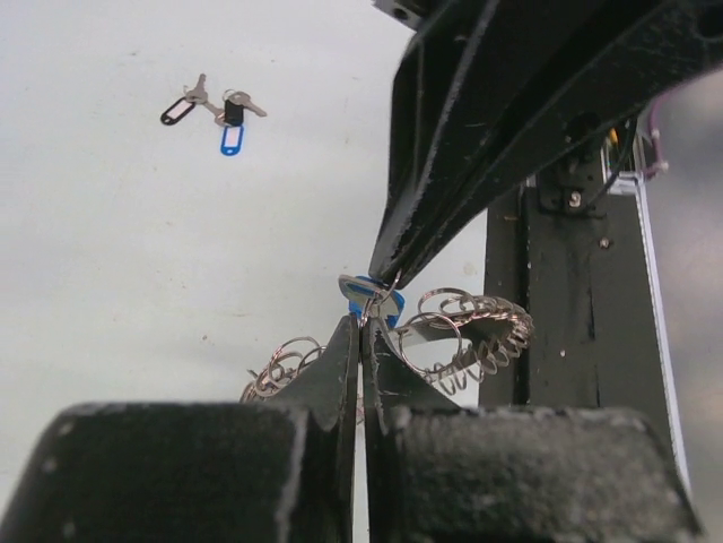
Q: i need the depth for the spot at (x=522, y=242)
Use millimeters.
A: approximately 458 millimeters
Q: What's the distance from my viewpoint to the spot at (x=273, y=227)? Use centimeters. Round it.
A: approximately 45 centimeters
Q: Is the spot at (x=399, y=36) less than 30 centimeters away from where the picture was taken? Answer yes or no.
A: no
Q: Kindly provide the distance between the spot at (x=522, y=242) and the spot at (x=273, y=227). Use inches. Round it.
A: approximately 10 inches
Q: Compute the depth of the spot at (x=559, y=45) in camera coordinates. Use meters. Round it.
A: approximately 0.10 meters
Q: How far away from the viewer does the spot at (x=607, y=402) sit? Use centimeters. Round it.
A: approximately 38 centimeters
